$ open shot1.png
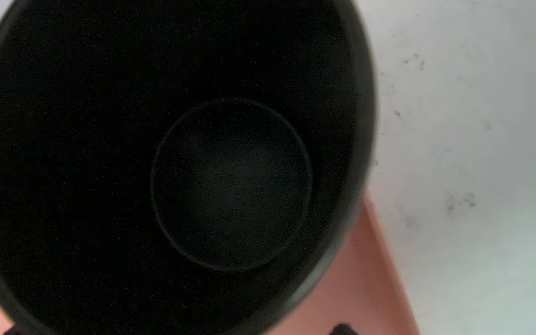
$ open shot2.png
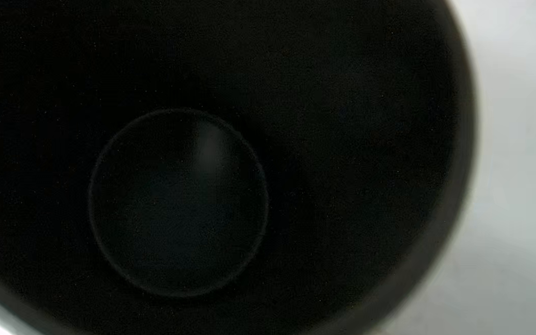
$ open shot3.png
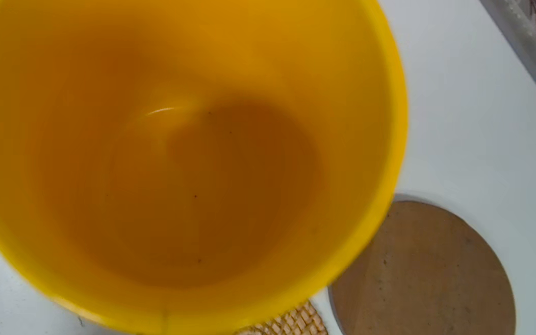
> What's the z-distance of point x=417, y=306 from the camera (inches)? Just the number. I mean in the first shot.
5.6
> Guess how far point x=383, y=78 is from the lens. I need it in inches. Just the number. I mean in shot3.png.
2.7
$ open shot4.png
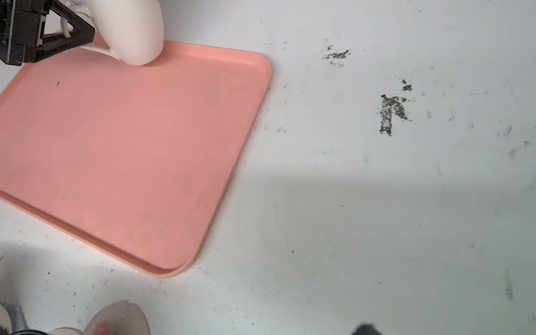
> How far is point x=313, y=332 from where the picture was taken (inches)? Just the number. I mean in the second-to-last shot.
9.8
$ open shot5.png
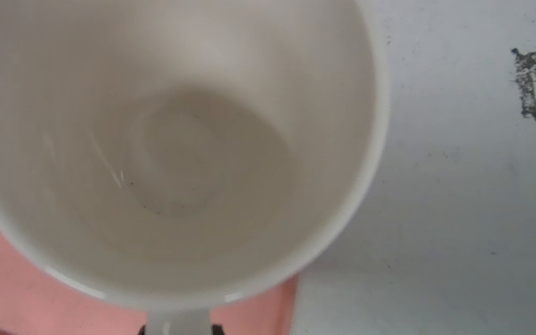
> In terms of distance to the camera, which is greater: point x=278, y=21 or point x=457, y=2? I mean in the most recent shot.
point x=457, y=2
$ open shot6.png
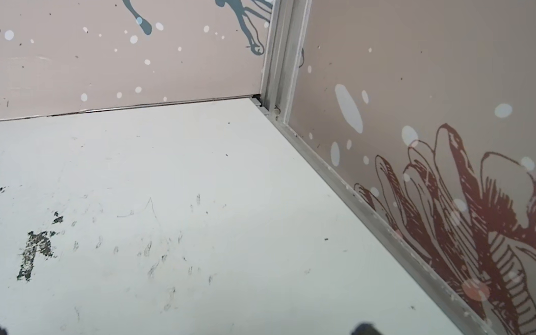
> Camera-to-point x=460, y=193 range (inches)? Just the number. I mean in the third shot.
11.4
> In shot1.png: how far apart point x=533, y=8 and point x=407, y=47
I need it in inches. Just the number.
1.7
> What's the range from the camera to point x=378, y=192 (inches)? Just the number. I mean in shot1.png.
5.9
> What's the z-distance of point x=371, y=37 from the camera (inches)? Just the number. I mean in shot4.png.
17.1
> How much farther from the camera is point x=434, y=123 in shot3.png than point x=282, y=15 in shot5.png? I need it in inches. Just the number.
8.3
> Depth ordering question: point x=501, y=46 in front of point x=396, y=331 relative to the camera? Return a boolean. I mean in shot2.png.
false
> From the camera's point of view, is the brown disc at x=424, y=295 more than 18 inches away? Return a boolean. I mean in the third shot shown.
false
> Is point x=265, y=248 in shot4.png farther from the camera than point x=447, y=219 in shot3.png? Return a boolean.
true
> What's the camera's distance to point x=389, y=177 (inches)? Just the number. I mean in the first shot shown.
5.9
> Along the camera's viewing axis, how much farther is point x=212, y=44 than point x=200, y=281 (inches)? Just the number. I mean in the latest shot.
9.2
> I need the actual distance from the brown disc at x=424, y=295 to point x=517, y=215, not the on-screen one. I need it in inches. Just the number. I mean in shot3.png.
3.5
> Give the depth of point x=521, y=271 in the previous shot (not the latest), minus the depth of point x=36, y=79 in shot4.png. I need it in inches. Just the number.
-8.7
